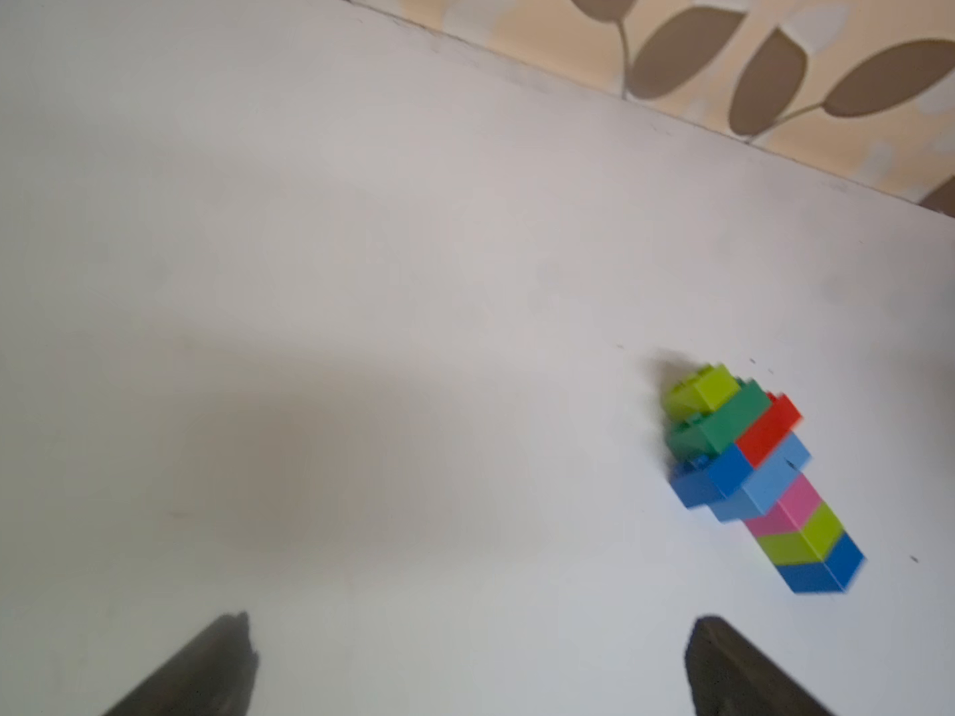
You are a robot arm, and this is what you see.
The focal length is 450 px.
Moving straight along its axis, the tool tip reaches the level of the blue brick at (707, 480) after 15 cm.
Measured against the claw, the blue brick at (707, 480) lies right.
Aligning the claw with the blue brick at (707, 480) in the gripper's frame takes 14 cm right and 8 cm down.
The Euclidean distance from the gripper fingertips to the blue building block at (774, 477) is 25 cm.
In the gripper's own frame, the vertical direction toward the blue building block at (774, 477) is down.
